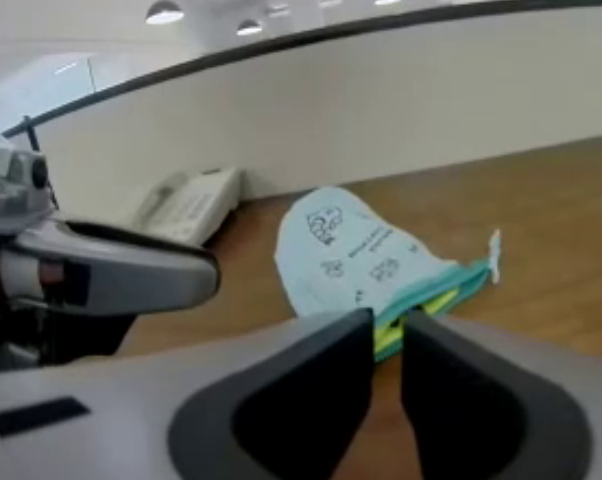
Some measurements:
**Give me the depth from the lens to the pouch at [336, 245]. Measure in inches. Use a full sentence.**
Measured from the camera, the pouch at [336, 245] is 12.5 in away.

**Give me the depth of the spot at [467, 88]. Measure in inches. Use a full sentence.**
Measured from the camera, the spot at [467, 88] is 18.0 in away.

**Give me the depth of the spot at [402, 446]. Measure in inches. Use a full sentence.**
Measured from the camera, the spot at [402, 446] is 7.2 in away.

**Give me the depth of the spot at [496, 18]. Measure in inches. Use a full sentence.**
Measured from the camera, the spot at [496, 18] is 15.3 in away.

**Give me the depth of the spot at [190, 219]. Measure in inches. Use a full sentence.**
Measured from the camera, the spot at [190, 219] is 19.8 in away.

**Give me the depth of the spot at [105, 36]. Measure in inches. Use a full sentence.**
Measured from the camera, the spot at [105, 36] is 161.0 in away.

